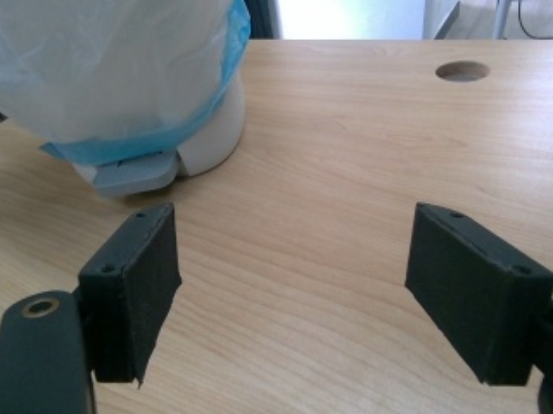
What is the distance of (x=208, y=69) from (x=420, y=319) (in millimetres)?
211

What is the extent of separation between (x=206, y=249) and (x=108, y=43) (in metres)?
0.14

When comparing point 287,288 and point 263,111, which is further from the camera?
point 263,111

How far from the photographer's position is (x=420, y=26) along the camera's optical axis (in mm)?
1600

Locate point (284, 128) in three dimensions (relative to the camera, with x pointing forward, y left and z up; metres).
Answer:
(0.362, -0.007, 0.076)

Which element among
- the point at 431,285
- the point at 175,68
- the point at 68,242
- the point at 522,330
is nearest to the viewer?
the point at 522,330

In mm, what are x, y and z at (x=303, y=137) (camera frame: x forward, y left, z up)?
(344, -24, 64)

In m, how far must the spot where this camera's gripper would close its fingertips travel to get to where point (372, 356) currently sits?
0.11

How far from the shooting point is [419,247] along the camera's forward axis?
4.00 inches

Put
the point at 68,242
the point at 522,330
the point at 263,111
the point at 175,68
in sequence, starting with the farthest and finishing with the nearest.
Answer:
the point at 263,111 > the point at 68,242 > the point at 175,68 > the point at 522,330

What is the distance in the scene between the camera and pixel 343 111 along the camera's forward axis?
0.37 meters

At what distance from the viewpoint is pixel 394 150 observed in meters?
0.31

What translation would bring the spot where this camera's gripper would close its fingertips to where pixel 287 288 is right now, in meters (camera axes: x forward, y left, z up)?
(0.111, -0.003, -0.042)

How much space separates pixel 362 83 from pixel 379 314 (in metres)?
0.28

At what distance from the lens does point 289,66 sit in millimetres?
476

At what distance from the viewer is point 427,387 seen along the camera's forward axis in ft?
0.57

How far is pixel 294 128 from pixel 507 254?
0.30 m

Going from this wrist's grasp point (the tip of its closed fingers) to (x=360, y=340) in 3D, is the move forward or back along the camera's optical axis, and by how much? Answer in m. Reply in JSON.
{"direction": "forward", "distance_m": 0.081}

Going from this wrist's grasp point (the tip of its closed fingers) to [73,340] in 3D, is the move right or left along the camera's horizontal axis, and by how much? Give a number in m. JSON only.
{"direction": "left", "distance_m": 0.035}

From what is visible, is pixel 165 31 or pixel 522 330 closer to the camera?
pixel 522 330

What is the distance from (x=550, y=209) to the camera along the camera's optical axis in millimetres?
236

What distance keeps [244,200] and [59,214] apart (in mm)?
167

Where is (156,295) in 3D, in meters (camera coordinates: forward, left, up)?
(0.084, 0.027, -0.020)

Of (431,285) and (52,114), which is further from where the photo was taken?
(52,114)

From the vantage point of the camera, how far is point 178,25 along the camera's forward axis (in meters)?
0.23

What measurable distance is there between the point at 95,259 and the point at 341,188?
227mm

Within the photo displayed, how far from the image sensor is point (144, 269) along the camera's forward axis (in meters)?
0.08
